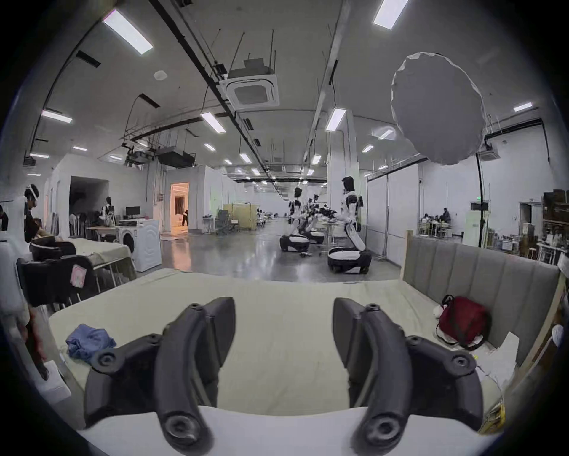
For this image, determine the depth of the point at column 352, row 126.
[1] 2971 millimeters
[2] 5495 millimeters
2
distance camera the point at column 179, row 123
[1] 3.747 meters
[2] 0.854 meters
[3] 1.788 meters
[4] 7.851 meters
1
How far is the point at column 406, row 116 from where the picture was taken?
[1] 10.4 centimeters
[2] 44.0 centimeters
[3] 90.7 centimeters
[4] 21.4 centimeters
3
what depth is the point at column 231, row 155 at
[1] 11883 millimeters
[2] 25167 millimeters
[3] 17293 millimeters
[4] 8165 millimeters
4
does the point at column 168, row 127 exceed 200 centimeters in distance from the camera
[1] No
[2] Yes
2
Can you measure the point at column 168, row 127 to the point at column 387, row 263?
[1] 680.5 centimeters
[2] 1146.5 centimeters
1
